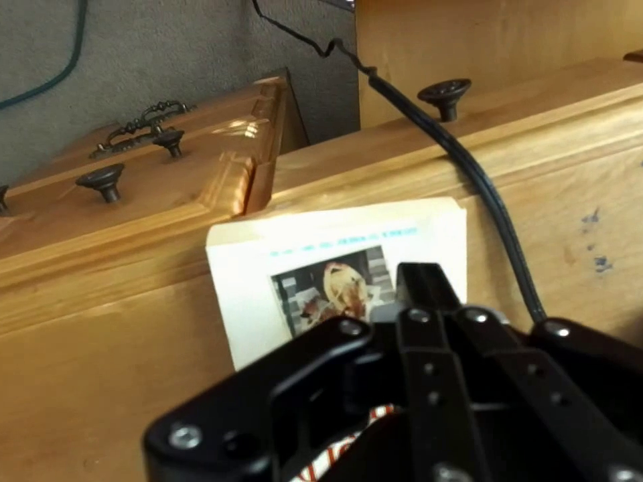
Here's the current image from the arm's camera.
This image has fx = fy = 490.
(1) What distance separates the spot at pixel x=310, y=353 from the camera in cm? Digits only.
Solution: 10.9
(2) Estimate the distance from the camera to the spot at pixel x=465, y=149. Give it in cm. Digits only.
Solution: 21.5
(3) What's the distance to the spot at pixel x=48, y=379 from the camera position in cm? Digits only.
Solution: 24.4
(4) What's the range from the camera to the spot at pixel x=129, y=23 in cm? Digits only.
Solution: 86.8
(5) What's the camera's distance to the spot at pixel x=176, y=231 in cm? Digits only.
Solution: 24.3
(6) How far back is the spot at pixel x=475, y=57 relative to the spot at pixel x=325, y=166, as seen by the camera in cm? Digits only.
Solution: 25.8
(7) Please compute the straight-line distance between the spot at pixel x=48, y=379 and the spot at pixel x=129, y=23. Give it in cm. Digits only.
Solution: 79.5
